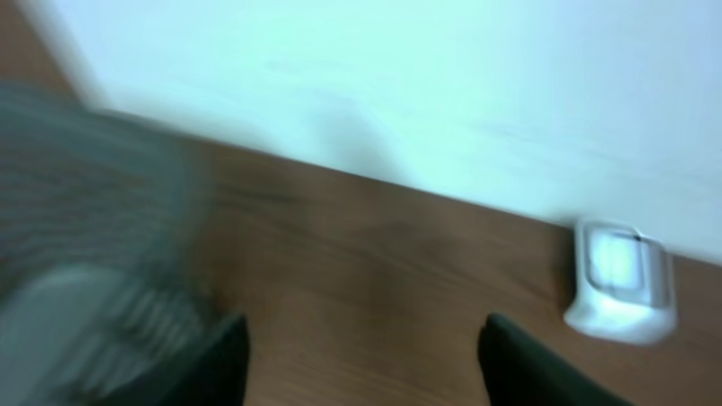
Q: From where this photo was taken, how far away is point column 690, row 84, in centimetres? No need to be exact.
A: 36
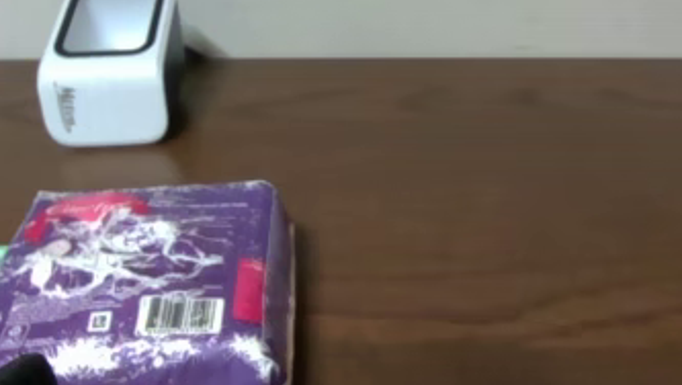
Q: From where this photo was taken, how far away is point column 578, row 21, in centimetres? No need to be exact.
A: 57
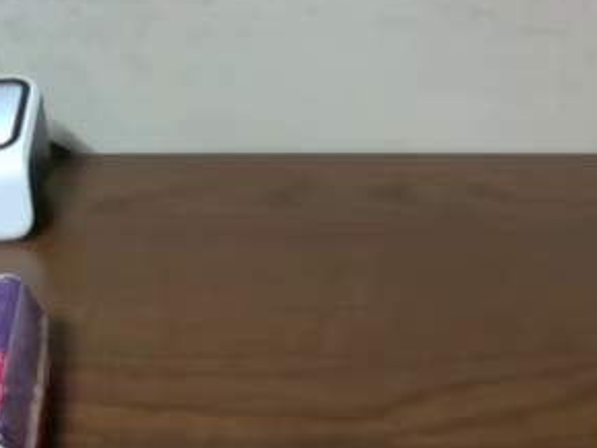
Q: From where this photo was taken, how far away is point column 434, row 54, in centimetres? No need to be exact.
A: 58
